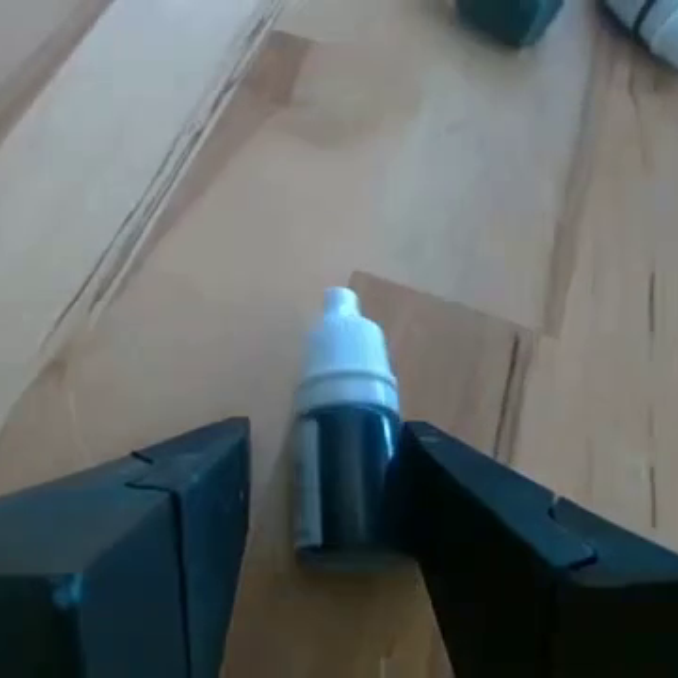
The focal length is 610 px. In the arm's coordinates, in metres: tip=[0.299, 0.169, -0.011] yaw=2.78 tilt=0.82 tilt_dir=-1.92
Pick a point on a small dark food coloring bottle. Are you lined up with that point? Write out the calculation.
Small dark food coloring bottle: at (341, 449)
Spot straight below the gripper: (335, 442)
Offset right in the image ~ 0.000 m
Offset up in the image ~ -0.004 m
Image right, in the arm's axes = (cos(yaw), sin(yaw)) = (cos(2.78), sin(2.78)) = (-0.935, 0.354)
Image up, in the arm's axes = (-sin(yaw), cos(yaw)) = (-0.354, -0.935)
Move = offset right * image right + offset up * image up = 0.000 * (-0.935, 0.354) + (-0.004) * (-0.354, -0.935) = (0.001, 0.004) m
New position = tip + move = (0.299, 0.169) + (0.001, 0.004) = (0.300, 0.173) m
Distance to move = sqrt(0.001**2 + 0.004**2) = 0.004 m
Lined up (within 0.02 m)? 0.004 < 0.02, so yes
